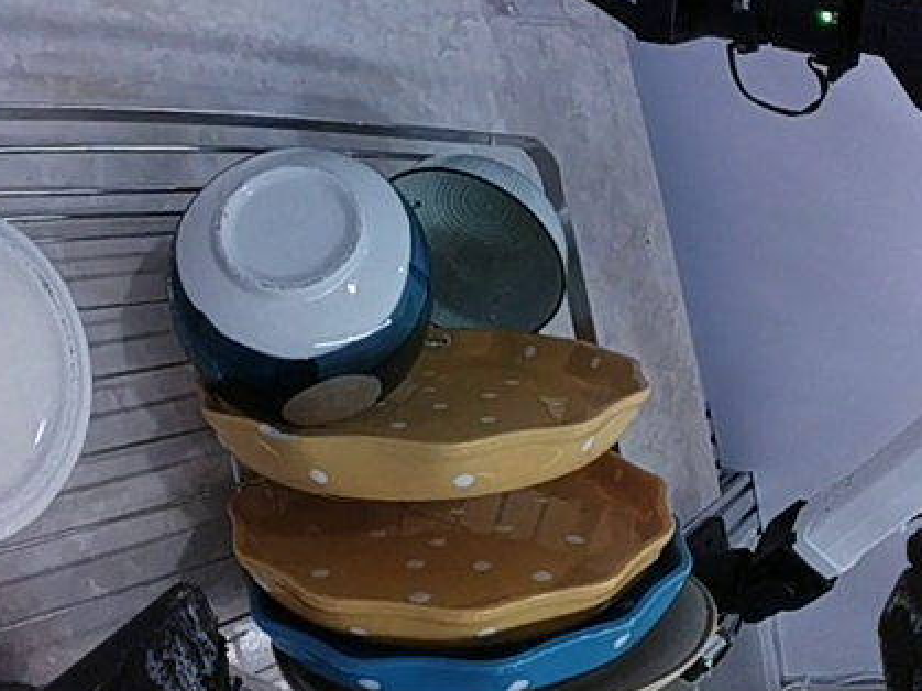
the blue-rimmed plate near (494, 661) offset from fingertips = left by 0.6 in / down by 5.4 in / forward by 3.3 in
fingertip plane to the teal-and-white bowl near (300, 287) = 6.6 in
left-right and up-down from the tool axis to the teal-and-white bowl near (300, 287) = left by 3.3 in / down by 1.7 in
